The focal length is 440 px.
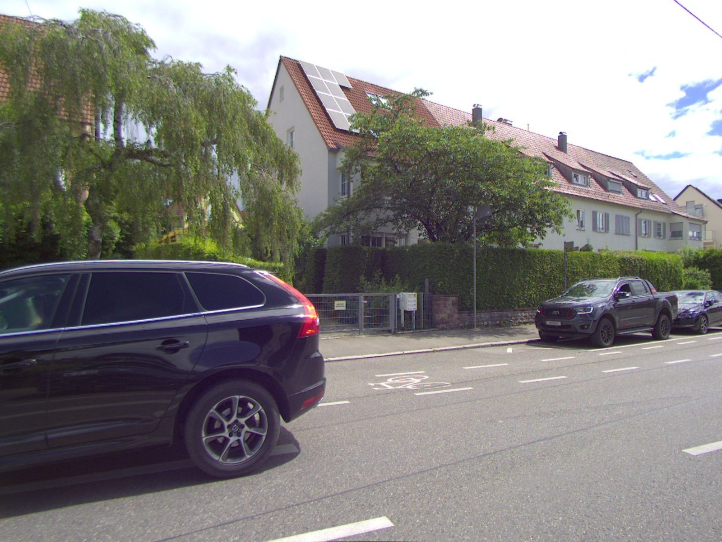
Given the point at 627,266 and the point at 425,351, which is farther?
the point at 627,266

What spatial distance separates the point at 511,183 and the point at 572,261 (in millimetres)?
4388

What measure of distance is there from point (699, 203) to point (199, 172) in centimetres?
6115

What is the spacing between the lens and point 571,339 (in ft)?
40.0

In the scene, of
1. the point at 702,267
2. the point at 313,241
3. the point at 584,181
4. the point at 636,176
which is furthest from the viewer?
the point at 636,176

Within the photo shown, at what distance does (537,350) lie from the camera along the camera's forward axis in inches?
399

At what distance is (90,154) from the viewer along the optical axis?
1128 centimetres

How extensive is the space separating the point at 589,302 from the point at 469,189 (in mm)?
4829

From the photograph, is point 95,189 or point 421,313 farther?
point 421,313

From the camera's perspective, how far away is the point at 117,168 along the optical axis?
921 centimetres

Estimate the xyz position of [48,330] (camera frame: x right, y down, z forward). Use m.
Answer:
(-2.16, 0.39, 3.12)

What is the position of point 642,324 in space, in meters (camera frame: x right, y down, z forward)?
(8.13, 1.48, 12.67)

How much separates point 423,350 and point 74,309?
308 inches

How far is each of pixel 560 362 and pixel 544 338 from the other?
4394mm

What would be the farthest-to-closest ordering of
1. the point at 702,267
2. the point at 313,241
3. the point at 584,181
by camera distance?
the point at 584,181, the point at 702,267, the point at 313,241

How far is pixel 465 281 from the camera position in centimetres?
1444

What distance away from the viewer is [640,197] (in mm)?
39679

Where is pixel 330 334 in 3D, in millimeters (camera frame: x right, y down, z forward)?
(-264, 530, 3871)

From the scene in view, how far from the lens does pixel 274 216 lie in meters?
10.7

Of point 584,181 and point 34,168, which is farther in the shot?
point 584,181

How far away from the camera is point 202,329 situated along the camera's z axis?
136 inches

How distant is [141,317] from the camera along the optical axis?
10.7 feet

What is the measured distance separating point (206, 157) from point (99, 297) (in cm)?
625
